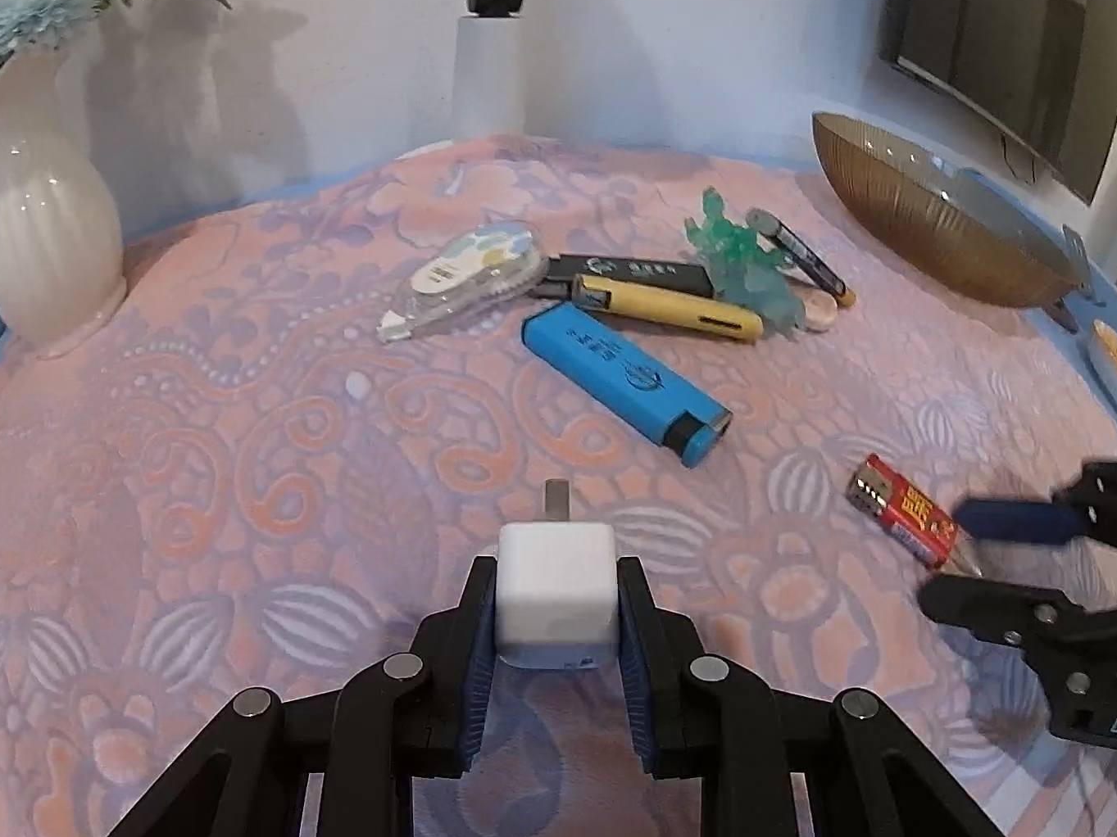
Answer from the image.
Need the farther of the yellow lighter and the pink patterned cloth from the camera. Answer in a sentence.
The more distant is the yellow lighter.
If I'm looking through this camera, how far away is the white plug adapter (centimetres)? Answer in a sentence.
The camera is 10cm from the white plug adapter.
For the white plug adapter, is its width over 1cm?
Yes
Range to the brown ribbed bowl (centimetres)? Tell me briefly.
About 22cm.
